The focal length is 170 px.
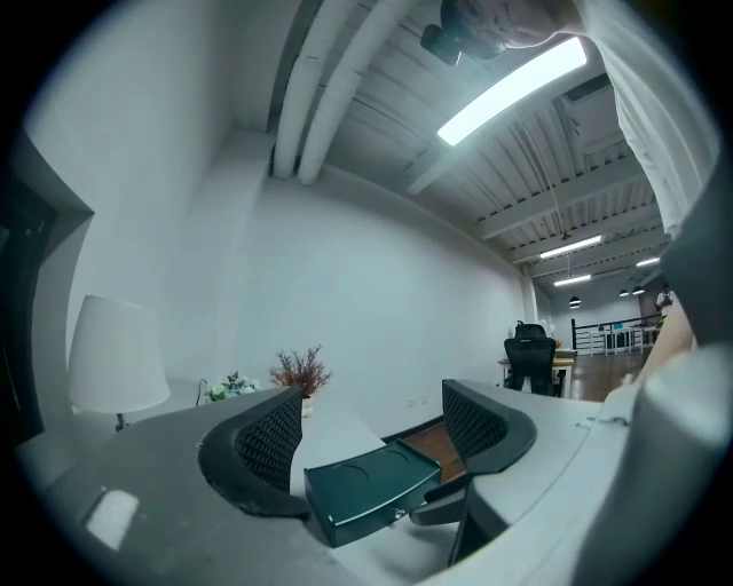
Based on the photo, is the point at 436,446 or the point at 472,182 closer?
the point at 436,446

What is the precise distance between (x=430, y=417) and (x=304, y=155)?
2.746 metres

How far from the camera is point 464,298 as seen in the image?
213.3cm

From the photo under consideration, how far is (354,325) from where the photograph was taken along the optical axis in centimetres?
136.5

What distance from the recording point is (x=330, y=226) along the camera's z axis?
1393 mm

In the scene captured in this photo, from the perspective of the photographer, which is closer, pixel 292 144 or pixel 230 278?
pixel 230 278

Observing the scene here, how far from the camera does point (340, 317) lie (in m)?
1.322

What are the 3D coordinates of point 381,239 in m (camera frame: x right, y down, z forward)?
(0.135, -0.521, 1.619)

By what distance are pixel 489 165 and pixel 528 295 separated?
3554 mm

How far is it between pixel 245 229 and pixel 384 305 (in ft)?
4.058

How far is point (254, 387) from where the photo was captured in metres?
0.461

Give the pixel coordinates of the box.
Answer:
(368,486)

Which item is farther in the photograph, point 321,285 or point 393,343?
point 393,343

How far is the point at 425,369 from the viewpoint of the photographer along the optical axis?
5.403ft

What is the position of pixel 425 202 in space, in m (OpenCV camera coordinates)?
(0.707, -1.131, 1.923)

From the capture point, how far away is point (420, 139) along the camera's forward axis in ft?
4.334

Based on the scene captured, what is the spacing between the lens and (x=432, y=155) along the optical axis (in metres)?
1.372

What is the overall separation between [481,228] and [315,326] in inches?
116.71
